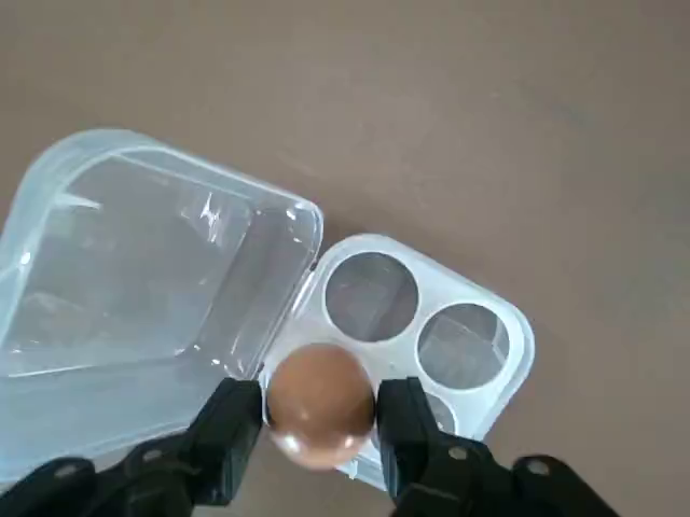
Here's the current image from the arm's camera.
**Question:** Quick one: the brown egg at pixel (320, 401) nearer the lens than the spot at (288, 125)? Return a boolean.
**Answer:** true

